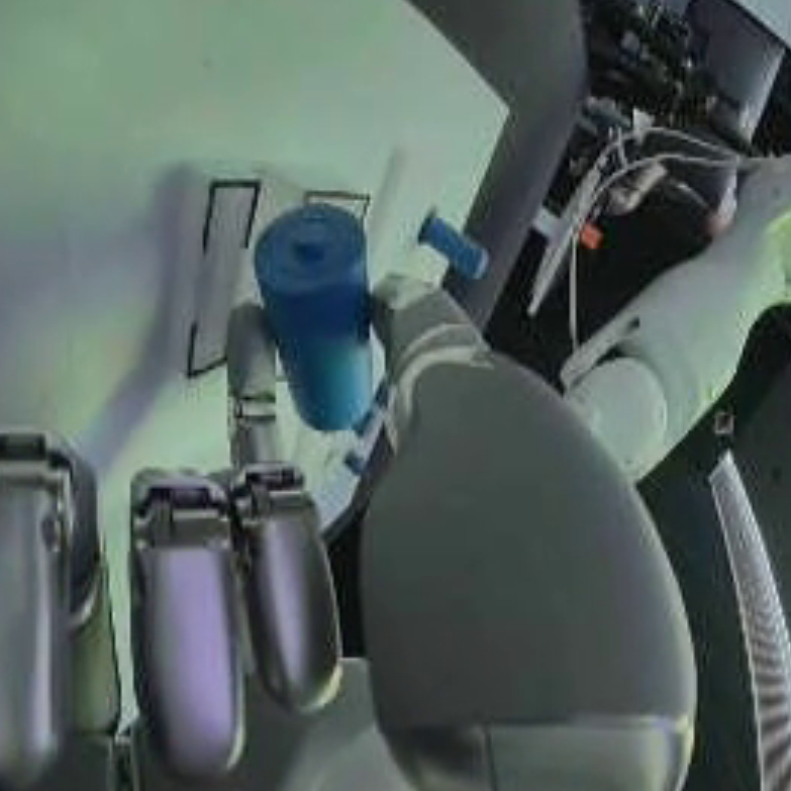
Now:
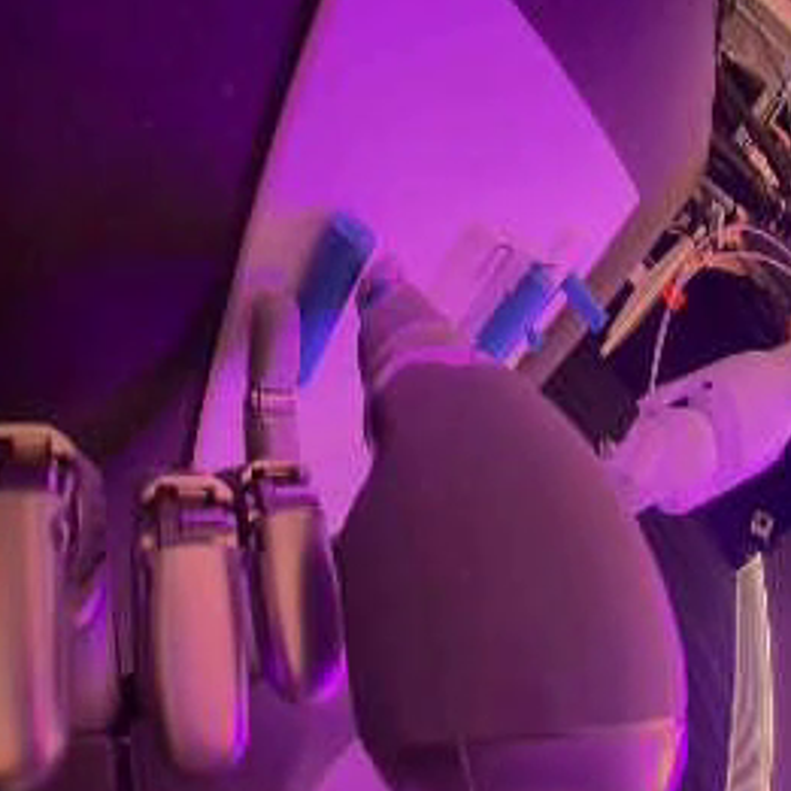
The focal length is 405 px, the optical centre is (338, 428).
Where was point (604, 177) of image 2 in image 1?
[435, 70]
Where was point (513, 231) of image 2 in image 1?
[283, 166]
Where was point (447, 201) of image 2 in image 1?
[83, 146]
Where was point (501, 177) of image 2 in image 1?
[194, 78]
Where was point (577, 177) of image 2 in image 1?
[378, 67]
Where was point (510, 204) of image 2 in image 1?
[249, 122]
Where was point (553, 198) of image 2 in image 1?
[343, 104]
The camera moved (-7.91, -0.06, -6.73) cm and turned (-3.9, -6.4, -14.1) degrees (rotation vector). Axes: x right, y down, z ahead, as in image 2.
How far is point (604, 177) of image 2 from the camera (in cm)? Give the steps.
Same point in image 1: (435, 70)
Lens distortion: too large to triangulate
Depth ≈ 22.2 cm
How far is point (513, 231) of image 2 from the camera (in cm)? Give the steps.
Same point in image 1: (283, 166)
Lens distortion: too large to triangulate
Depth ≈ 19.6 cm
